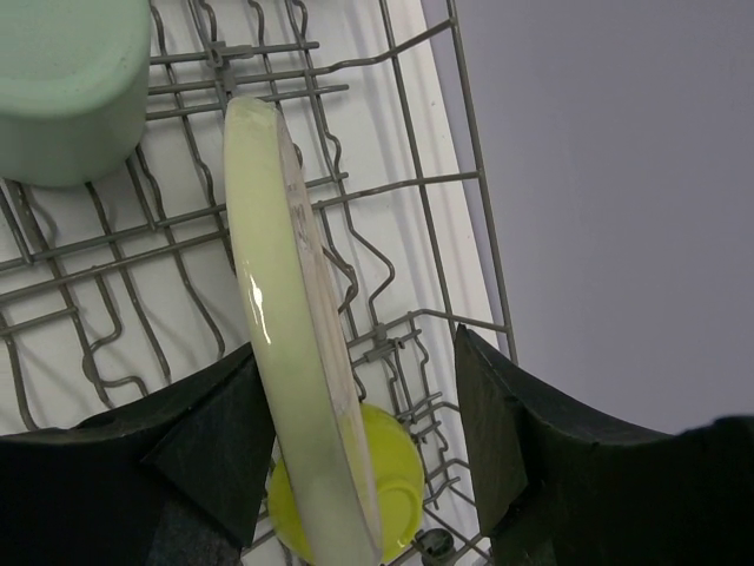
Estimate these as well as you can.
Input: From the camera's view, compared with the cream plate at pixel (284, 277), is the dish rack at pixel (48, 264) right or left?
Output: Left
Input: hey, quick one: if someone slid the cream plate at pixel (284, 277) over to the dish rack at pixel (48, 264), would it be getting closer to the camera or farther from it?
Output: Farther
